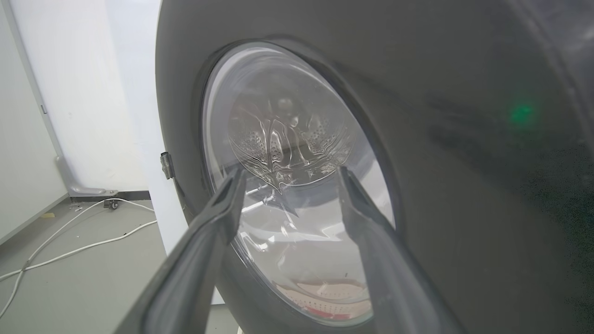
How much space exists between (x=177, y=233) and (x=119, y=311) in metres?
0.351

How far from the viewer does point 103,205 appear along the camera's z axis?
3.436ft

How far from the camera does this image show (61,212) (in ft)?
3.248

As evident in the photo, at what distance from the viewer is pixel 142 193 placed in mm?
1081

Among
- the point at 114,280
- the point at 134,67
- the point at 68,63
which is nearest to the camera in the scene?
the point at 134,67

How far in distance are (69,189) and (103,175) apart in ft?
0.547

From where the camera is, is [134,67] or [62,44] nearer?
[134,67]

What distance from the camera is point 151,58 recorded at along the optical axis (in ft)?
1.152

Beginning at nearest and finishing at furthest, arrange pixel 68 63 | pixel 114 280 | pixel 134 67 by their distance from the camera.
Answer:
pixel 134 67 < pixel 114 280 < pixel 68 63

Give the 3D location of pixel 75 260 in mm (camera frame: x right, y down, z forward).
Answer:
(-753, 346, 756)

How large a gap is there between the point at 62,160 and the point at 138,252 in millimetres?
590

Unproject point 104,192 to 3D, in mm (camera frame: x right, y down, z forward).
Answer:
(-878, 148, 1035)

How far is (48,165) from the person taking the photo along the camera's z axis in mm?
916

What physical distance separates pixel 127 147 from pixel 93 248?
41.7cm

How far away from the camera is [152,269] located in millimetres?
721

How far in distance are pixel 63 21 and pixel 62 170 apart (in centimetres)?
61.6

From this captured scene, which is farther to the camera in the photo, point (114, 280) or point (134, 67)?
point (114, 280)

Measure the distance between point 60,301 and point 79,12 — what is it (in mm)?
940

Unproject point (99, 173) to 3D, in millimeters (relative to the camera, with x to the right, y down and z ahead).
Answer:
(-888, 61, 1022)

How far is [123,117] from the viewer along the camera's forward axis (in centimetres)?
92.0

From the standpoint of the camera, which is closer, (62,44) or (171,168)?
(171,168)

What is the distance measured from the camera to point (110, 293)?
0.648 m

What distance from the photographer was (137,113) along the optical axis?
385mm
